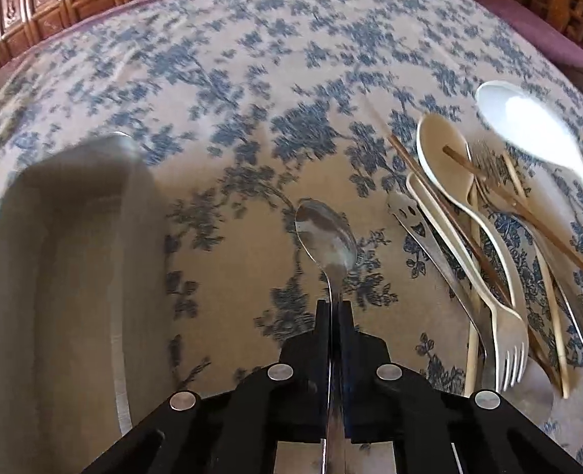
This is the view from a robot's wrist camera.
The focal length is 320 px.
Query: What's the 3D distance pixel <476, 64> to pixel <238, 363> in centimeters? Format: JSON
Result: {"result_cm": 38.8}
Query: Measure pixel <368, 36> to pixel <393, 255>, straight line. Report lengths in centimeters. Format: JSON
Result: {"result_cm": 28.2}
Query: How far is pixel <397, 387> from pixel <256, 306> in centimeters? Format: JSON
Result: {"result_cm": 10.3}
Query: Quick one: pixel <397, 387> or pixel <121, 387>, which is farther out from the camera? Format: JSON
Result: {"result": "pixel <121, 387>"}
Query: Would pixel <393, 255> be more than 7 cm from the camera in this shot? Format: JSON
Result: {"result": true}
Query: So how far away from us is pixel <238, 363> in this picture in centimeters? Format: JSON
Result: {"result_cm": 14.9}
